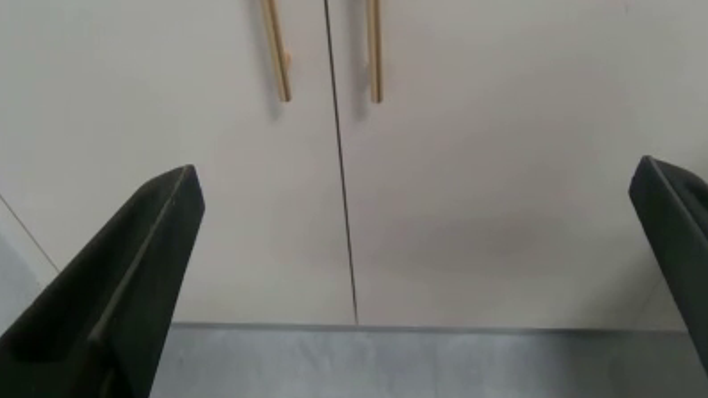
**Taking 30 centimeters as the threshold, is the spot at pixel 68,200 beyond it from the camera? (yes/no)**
Yes.

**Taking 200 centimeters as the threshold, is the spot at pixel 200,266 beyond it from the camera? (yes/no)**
No.

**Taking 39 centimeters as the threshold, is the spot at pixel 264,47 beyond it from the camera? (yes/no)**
Yes.

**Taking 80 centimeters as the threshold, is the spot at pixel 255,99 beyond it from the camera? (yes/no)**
No.

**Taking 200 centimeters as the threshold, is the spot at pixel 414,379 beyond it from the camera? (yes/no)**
No.

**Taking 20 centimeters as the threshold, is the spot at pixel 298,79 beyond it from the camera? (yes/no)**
Yes.

